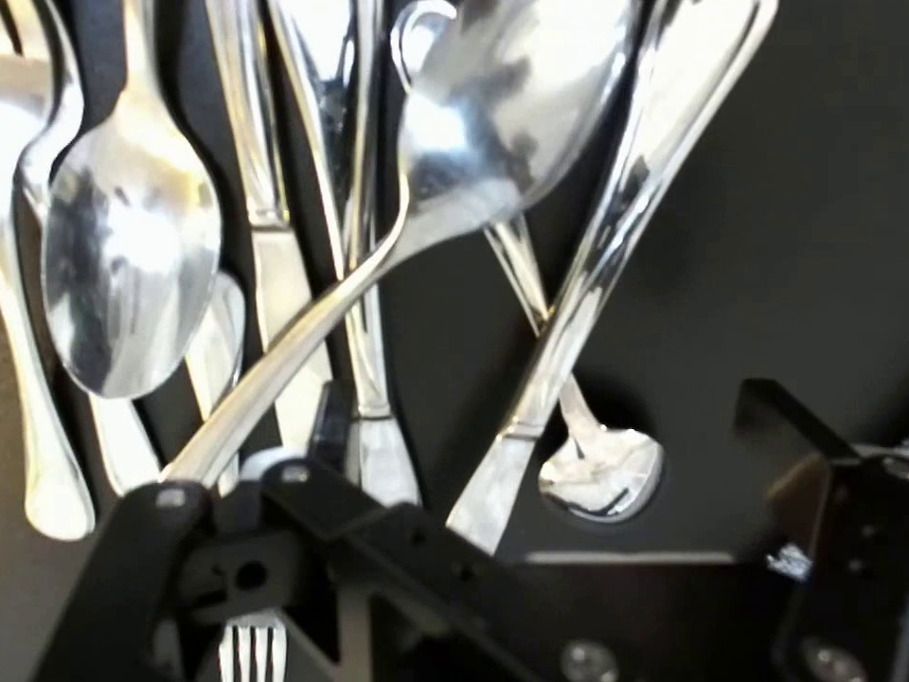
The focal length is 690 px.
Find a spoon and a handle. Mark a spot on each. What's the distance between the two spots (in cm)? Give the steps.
Spoon: at (130, 257), depth ≈ 15.9 cm
Handle: at (243, 50), depth ≈ 14.5 cm
Difference in the image plane ≈ 5.1 cm
Depth difference = 15.9 − 14.5 = 1.4 cm
Total distance = √(difference in the image plane² + depth difference²) = √(5.1² + 1.4²) = 5.3 cm
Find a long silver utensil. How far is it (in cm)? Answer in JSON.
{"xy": [686, 74], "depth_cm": 15.0}
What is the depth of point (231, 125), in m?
0.155
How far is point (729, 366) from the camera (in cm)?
19.3
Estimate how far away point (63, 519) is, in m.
0.224
